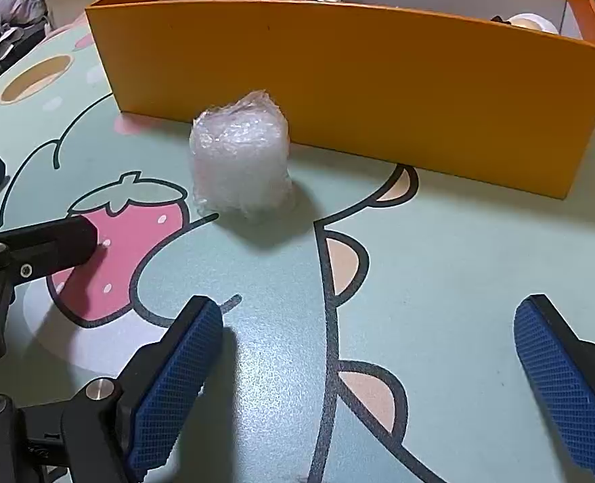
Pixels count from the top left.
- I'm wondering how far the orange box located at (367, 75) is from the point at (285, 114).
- Looks like 41 millimetres.
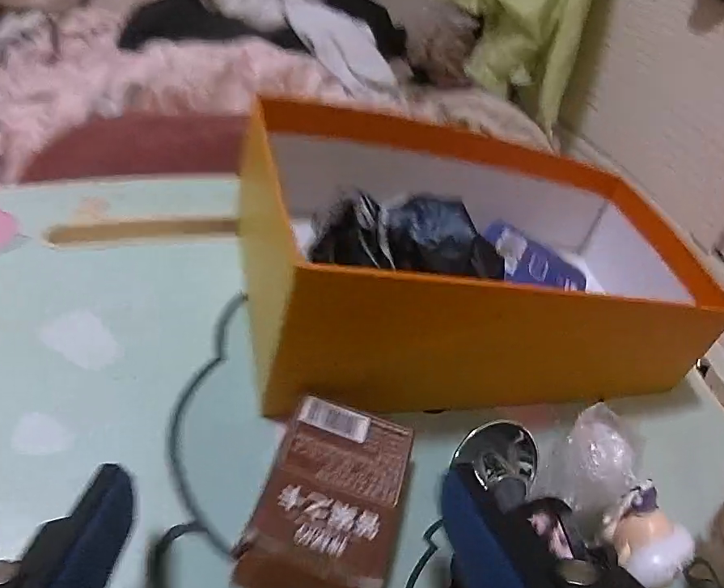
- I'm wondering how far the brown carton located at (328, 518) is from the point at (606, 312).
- Looks like 126 millimetres.
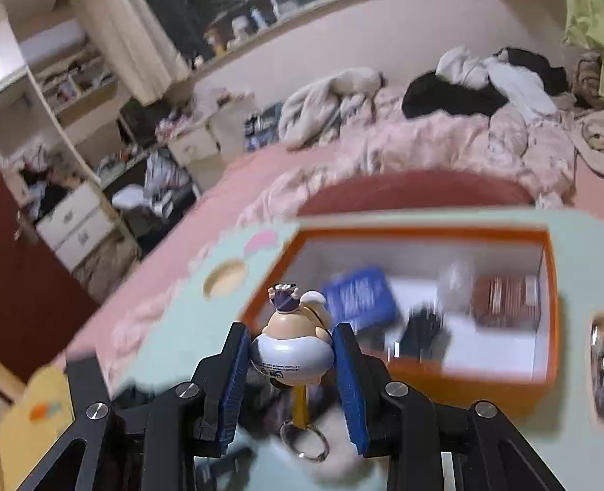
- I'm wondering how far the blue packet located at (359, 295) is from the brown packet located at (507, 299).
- Looks like 137 millimetres.
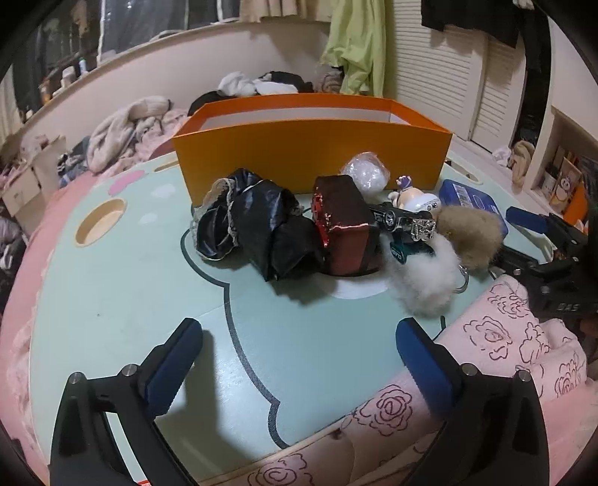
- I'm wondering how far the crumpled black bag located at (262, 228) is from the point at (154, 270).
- Looks like 93 millimetres.
